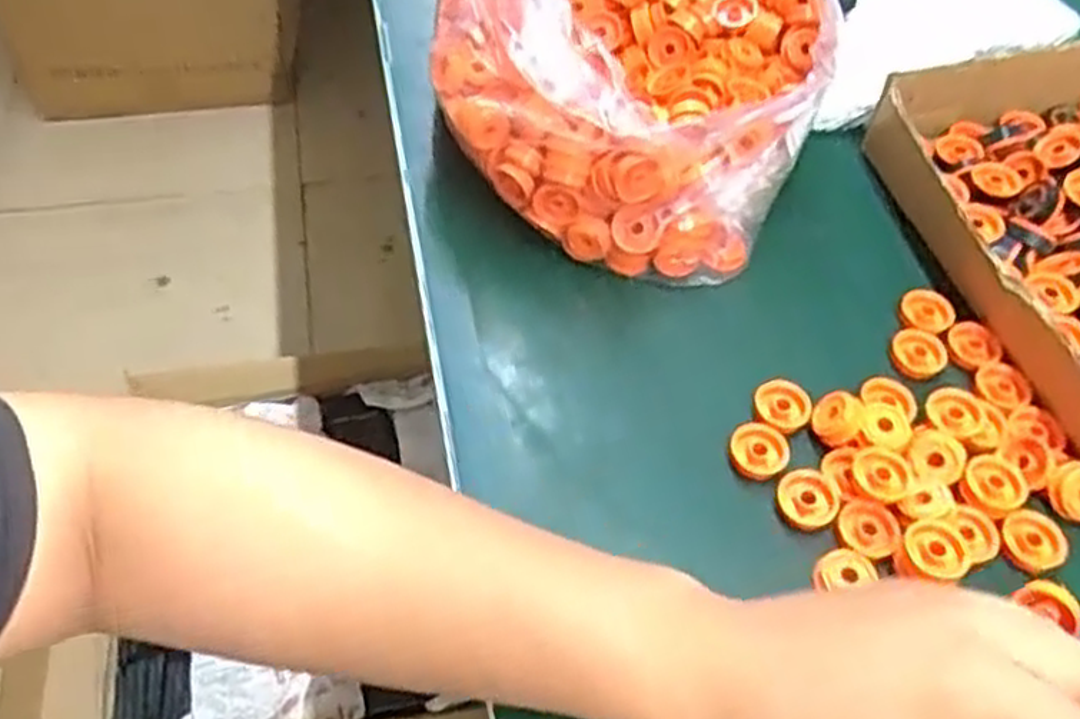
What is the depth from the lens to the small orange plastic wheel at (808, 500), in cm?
44.0
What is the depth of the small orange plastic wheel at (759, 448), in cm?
45.6
